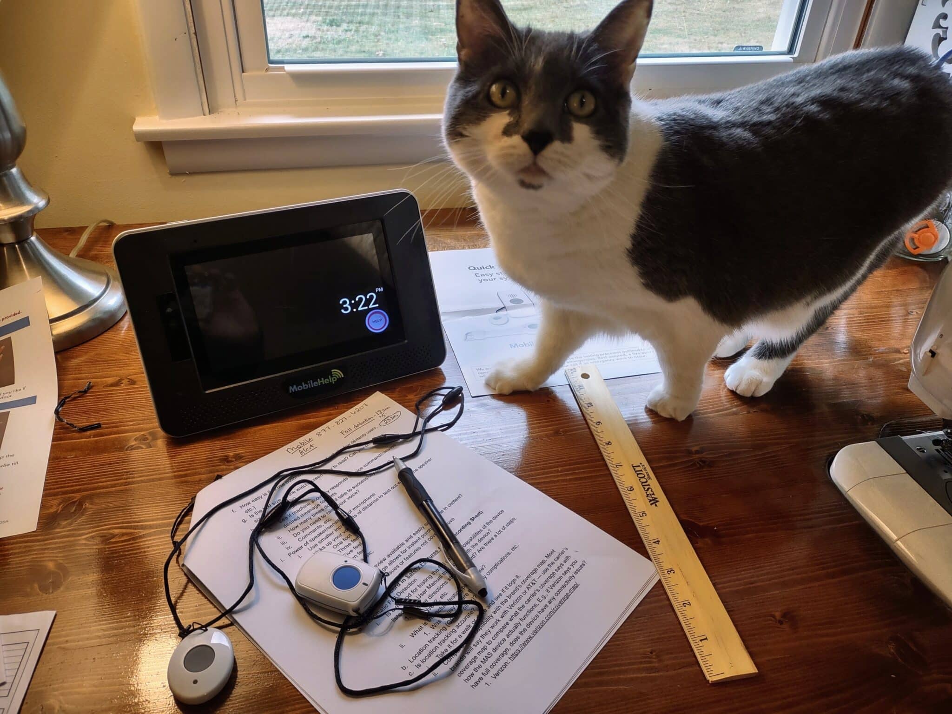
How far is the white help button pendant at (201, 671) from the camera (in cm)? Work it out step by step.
Opposite edges: (199, 629), (199, 704)
Physical size: about 6.1 cm
Size in the image = 704 - 629 = 75 px
Focal length: about 590 px
Depth = focal length * physical size / size in the image = 590 * 6.1 / 75 = 48.0 cm
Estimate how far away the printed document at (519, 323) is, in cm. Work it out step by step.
Opposite edges: (449, 345), (652, 346)
Physical size: about 32.7 cm
Size in the image = sqrt((652 - 449)^2 + (346 - 345)^2) = 203 px
Depth = focal length * physical size / size in the image = 590 * 32.7 / 203 = 95.0 cm
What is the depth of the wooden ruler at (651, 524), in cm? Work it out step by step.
Opposite edges: (577, 368), (733, 677)
Physical size: about 35.6 cm
Size in the image = sqrt((733 - 577)^2 + (677 - 368)^2) = 346 px
Depth = focal length * physical size / size in the image = 590 * 35.6 / 346 = 60.7 cm
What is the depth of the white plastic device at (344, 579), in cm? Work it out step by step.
Opposite edges: (298, 570), (376, 597)
Physical size: about 7.5 cm
Size in the image = sqrt((376 - 298)^2 + (597 - 570)^2) = 83 px
Depth = focal length * physical size / size in the image = 590 * 7.5 / 83 = 53.3 cm
